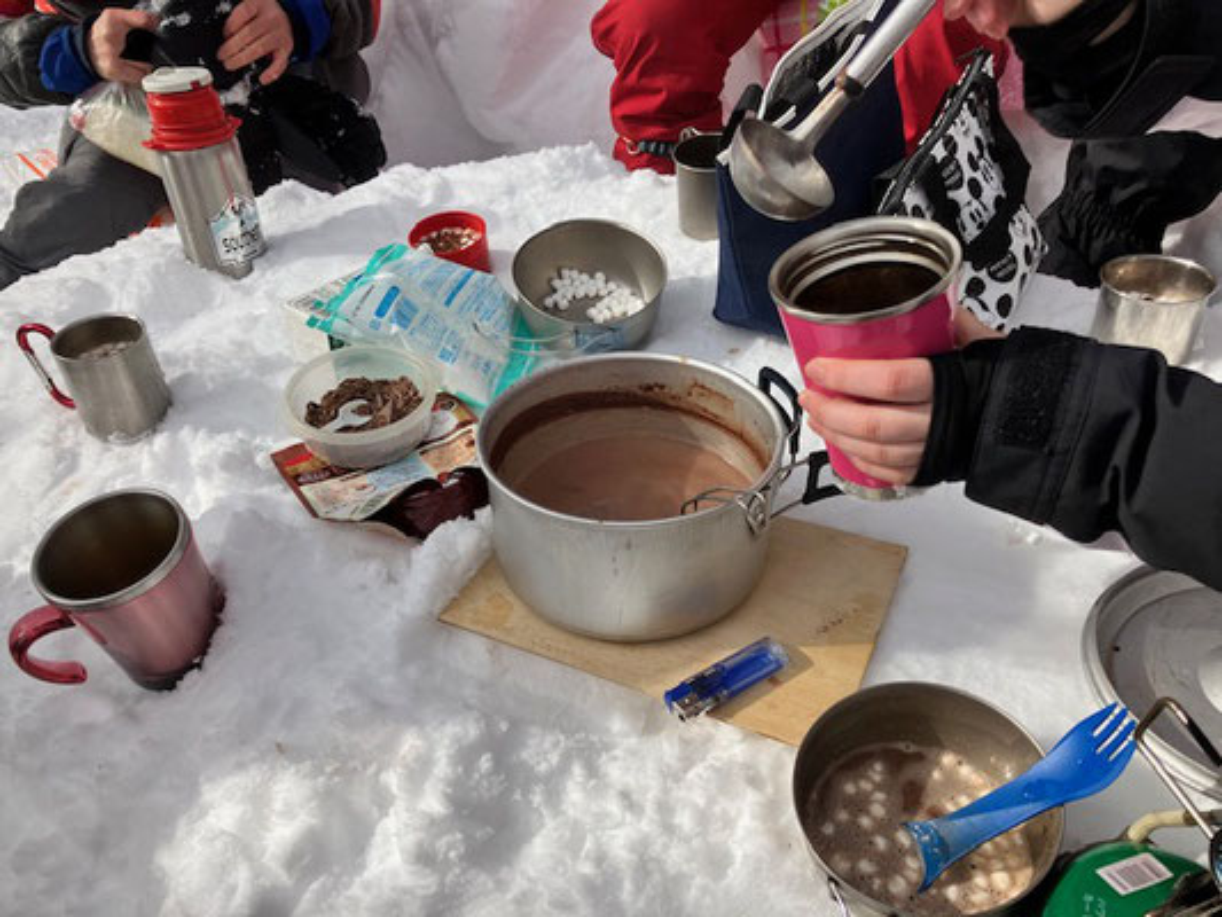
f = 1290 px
<question>Can you estimate how wide the paper packaging @ (x=397, y=482) actually is? No need to be exact.</question>
<answer>roughly 5 inches</answer>
<question>At what distance from the camera does the cow print fabric bag @ (x=975, y=196) appear? No need to be exact.</question>
<answer>roughly 39 inches</answer>
<question>Looking at the picture, what's the actual width of the large metal pot @ (x=647, y=551)? No need to be exact.</question>
<answer>roughly 7 inches</answer>
<question>Measure the cardboard piece @ (x=785, y=606) to the cow print fabric bag @ (x=975, y=196), straight line. No need to be exact.</question>
<answer>roughly 16 inches</answer>
